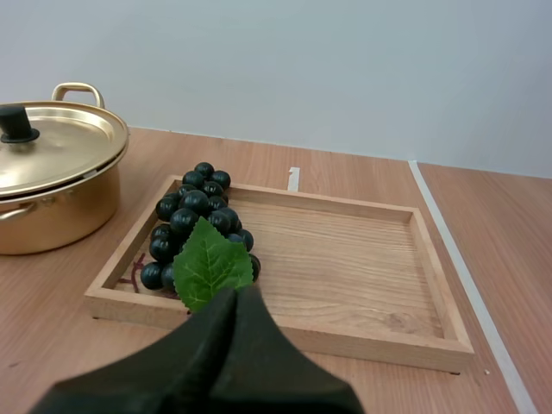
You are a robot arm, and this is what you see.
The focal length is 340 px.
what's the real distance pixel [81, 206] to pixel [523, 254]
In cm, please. 41.5 centimeters.
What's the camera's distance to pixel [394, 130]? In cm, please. 45.2 centimeters.
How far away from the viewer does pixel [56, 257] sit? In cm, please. 27.9 centimeters.
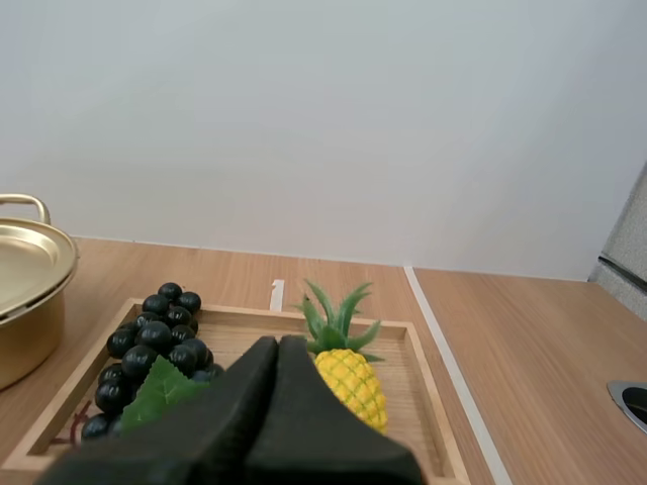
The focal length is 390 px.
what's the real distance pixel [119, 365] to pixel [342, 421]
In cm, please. 24.0 centimeters.
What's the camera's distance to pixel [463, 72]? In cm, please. 41.2 centimeters.
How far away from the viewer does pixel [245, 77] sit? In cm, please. 40.7 centimeters.
